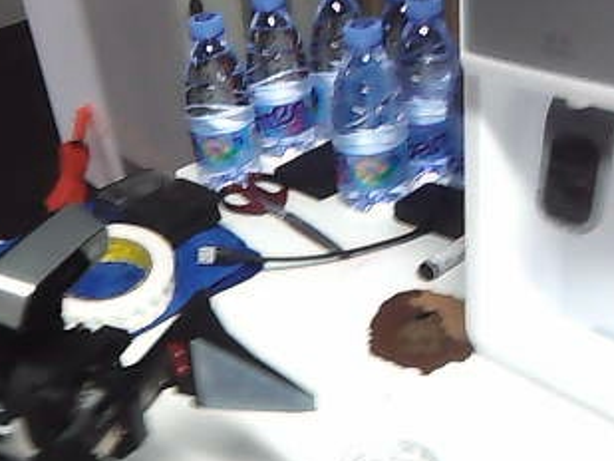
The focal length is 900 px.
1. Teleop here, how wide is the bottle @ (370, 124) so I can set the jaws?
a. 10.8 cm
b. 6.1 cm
b.
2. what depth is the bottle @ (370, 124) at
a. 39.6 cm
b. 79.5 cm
b.
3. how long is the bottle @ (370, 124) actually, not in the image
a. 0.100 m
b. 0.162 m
b.
